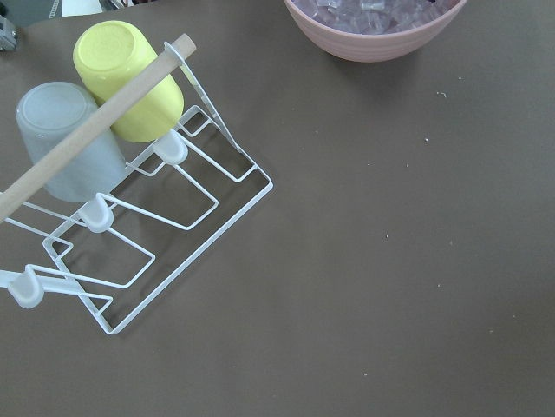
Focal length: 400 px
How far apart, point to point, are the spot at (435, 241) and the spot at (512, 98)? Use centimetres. 17.4 cm
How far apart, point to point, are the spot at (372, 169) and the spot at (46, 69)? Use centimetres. 42.3 cm
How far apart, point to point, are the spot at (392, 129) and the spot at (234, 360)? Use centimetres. 28.7 cm
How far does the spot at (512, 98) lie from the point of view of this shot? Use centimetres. 42.0 cm
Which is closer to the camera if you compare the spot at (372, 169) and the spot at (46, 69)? the spot at (372, 169)
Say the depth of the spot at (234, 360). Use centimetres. 39.4 cm
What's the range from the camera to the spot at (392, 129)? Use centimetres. 43.0 cm
